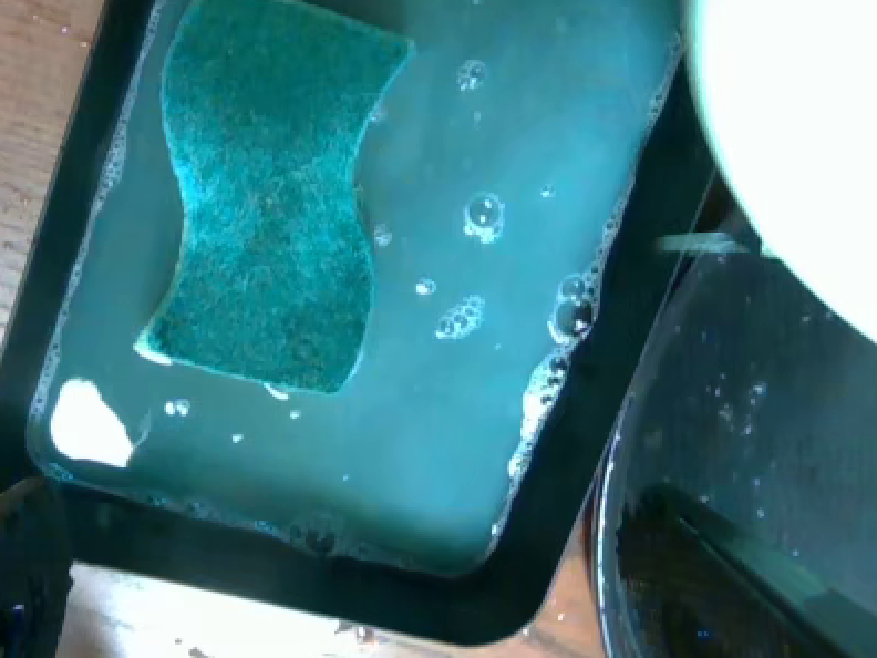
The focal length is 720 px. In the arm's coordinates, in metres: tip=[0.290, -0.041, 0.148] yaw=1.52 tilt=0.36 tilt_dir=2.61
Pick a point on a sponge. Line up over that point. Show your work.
Sponge: pixel (273, 187)
Going straight down, the gripper lands at: (271, 316)
Offset right in the image ≈ 0.001 m
Offset up in the image ≈ 0.039 m
Image right, in the arm's axes = (cos(yaw), sin(yaw)) = (cos(1.52), sin(1.52)) = (0.051, 0.999)
Image up, in the arm's axes = (-sin(yaw), cos(yaw)) = (-0.999, 0.051)
Move = offset right × image right + offset up × image up = 0.001 × (0.051, 0.999) + 0.039 × (-0.999, 0.051) = (-0.039, 0.003) m
New position = tip + move = (0.290, -0.041) + (-0.039, 0.003) = (0.251, -0.038) m
Length of the move = √((-0.039)² + 0.003²) = 0.039 m
Lined up before moving (within 0.02 m)? 0.039 ≥ 0.02, so no
